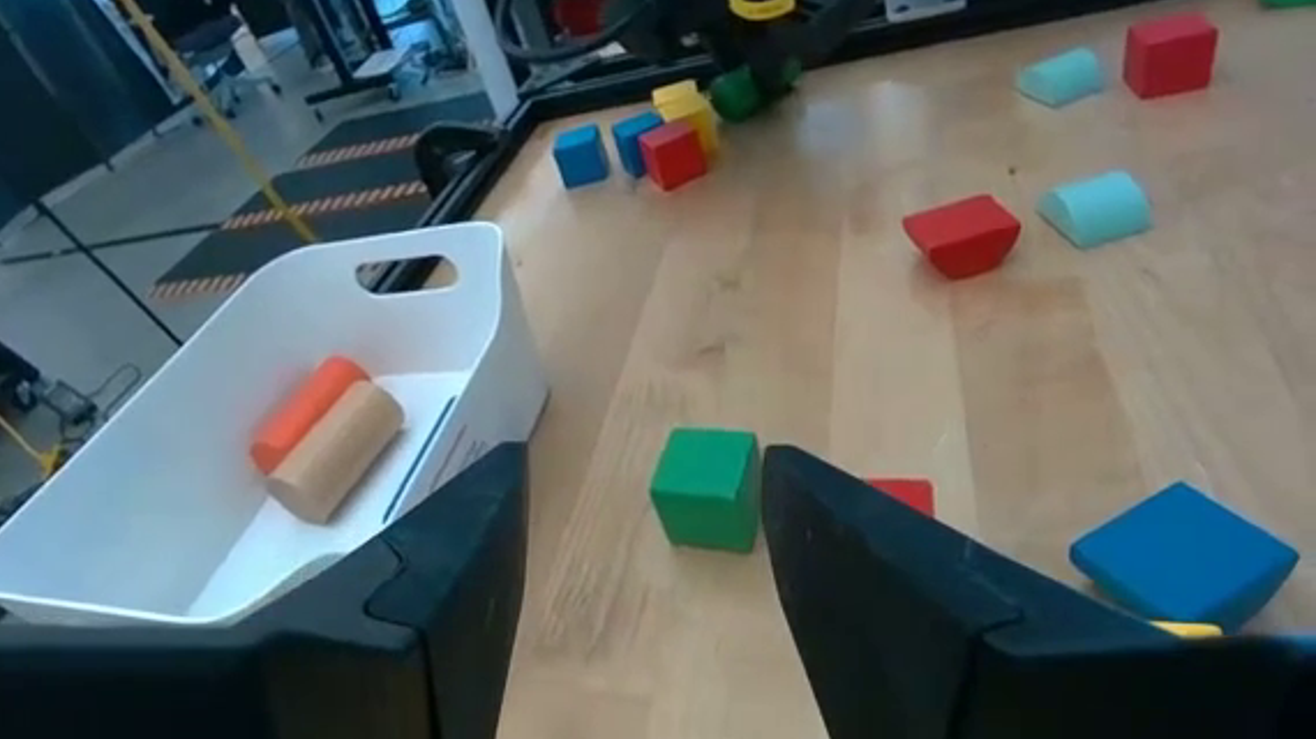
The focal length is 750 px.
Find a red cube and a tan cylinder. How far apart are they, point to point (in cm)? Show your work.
Red cube: pixel (1174, 40), depth ≈ 36.6 cm
Tan cylinder: pixel (324, 467), depth ≈ 31.5 cm
Difference across the image ≈ 45.0 cm
Depth difference = 36.6 - 31.5 = 5.1 cm
Total distance = √(difference across the image² + depth difference²) = √(45.0² + 5.1²) = 45.3 cm
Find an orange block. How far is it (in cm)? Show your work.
Pixel: (338, 372)
Edges: (254, 457), (353, 364)
Apparent span = √((353 - 254)² + (457 - 364)²) = 136 px
True span ≈ 6.2 cm
Depth = focal length × true span / apparent span = 750 × 6.2 / 136 = 34.2 cm
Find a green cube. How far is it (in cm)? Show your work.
Pixel: (707, 474)
Edges: (705, 430), (705, 546)
Apparent span = 546 - 430 = 116 px
True span ≈ 3.9 cm
Depth = focal length × true span / apparent span = 750 × 3.9 / 116 = 25.2 cm
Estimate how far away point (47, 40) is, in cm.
424.4
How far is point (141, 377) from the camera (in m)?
2.45
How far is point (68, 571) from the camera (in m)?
0.27
